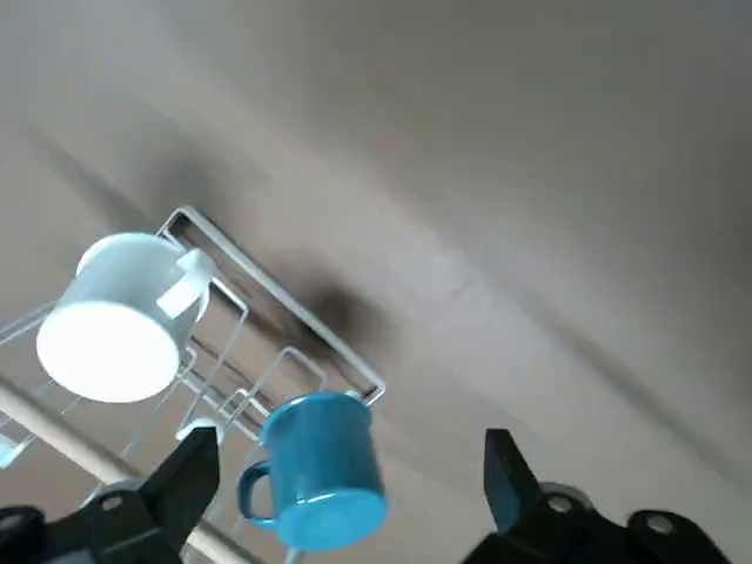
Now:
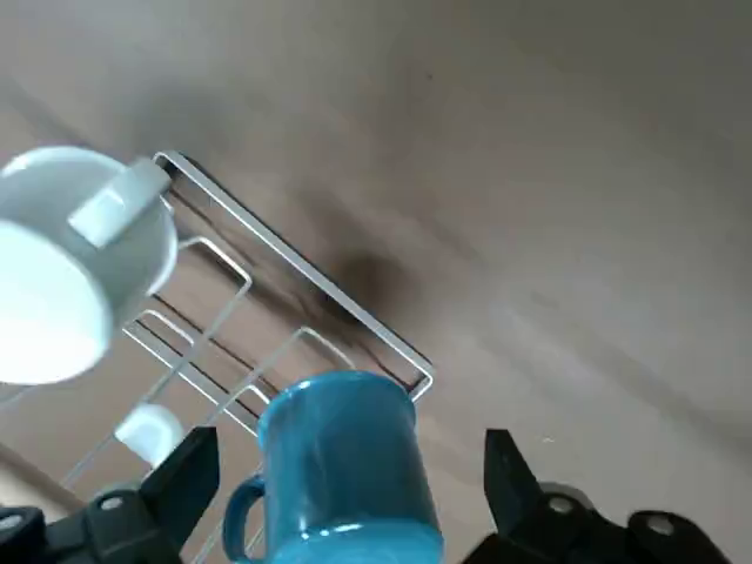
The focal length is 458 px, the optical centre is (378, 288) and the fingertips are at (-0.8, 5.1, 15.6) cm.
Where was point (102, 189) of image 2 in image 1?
[179, 280]
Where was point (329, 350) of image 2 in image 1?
[308, 366]
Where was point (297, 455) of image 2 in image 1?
[291, 450]
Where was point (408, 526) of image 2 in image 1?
[366, 493]
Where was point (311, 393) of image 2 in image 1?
[300, 407]
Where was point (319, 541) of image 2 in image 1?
[309, 505]
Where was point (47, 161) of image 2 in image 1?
[126, 246]
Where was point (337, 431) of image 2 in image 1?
[319, 433]
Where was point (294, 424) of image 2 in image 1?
[288, 429]
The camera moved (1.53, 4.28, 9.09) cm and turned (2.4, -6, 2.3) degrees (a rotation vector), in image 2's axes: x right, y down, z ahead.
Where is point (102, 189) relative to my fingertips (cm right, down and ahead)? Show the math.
In image 1: (179, 280)
Lens distortion: small
Without the rotation = (179, 280) rotated by (-2.4, 6, -2.3) degrees = (234, 306)
Disparity in x = 234 − 102 = 132 px
Pixels from centre = 234 − 378 = -144 px
Depth = (focal length × move right − pixels from centre × move ahead) ÷ disparity = (458 × 1.53 − (-144) × 9.09) ÷ 132 = (700.74 − (-1308.96)) ÷ 132 = 2009.7 ÷ 132 = 15.2 cm
Right of the camera = (x − centre x) × depth ÷ focal length = (102 − 378) × 15.2 ÷ 458 = -9.2 cm
Down from the camera = (y − centre y) × depth ÷ focal length = (189 − 288) × 15.2 ÷ 458 = -3.3 cm
From the fingertips = (right, down, depth) − fingertips = (-9.2, -3.3, 15.2) − (-0.8, 5.1, 15.6) = (-8.4, -8.4, -0.4) cm
Would closing now pinch that exact spot? no
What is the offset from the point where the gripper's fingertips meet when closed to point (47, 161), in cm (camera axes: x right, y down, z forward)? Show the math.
In image 1: (126, 246)
Lens distortion: small
Without the rotation = (126, 246) rotated by (-2.4, 6, -2.3) degrees = (185, 276)
Disparity in x = 185 − 47 = 138 px
Pixels from centre = 185 − 378 = -193 px
Depth = (focal length × move right − pixels from centre × move ahead) ÷ disparity = (458 × 1.53 − (-193) × 9.09) ÷ 138 = (700.74 − (-1754.37)) ÷ 138 = 2455.11 ÷ 138 = 17.8 cm
Right of the camera ≈ -13.0 cm
Down from the camera ≈ -5.0 cm
From the fingertips = (right, down, depth) − fingertips = (-13.0, -5.0, 17.8) − (-0.8, 5.1, 15.6) = (-12.2, -10.1, 2.2) cm
Would closing now pinch that exact spot? no
